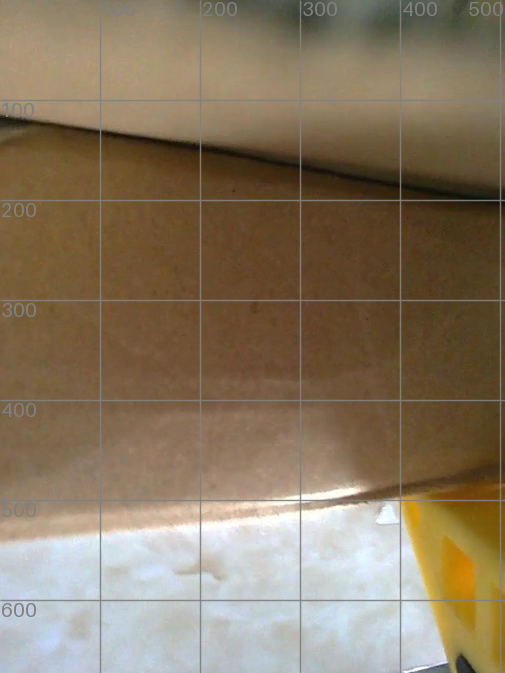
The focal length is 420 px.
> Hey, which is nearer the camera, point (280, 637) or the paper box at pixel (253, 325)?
It looks like the paper box at pixel (253, 325) is nearer.
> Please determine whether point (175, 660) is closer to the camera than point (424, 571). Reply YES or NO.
NO
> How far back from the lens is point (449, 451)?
It's about 6.3 centimetres away.
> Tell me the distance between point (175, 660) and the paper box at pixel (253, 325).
It's about 23.2 centimetres.
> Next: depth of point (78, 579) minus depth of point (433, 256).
About 13.0 centimetres further away.
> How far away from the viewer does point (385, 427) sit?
About 6.1 centimetres from the camera.
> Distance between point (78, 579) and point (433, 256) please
Roughly 21.5 centimetres.
